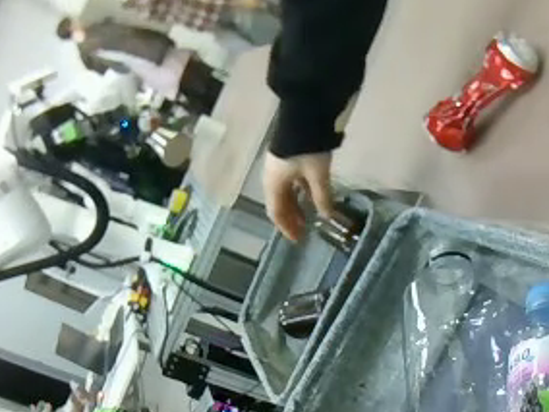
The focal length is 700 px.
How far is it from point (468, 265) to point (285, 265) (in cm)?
38.2

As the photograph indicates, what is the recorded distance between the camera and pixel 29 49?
485.7cm

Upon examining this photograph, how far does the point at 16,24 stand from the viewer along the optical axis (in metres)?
4.846

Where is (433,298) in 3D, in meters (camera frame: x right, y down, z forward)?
(0.137, 0.079, 0.591)

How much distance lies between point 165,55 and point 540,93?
3.998 metres

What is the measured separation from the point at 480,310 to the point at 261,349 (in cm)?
33.3

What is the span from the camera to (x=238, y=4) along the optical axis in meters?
4.359

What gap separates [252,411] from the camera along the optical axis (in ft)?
8.711

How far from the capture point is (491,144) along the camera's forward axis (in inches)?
25.86

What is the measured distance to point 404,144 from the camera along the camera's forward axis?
841 mm

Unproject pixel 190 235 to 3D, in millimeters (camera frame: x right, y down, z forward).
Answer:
(-301, 102, 2510)

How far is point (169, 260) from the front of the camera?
236.6 cm

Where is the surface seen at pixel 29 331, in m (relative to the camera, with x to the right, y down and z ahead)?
(-1.663, 0.831, 4.536)

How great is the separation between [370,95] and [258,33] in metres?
3.555

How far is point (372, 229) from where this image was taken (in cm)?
65.1

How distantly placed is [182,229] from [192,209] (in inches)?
3.89

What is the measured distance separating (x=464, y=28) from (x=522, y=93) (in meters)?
0.206

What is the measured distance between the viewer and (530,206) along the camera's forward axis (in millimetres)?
559
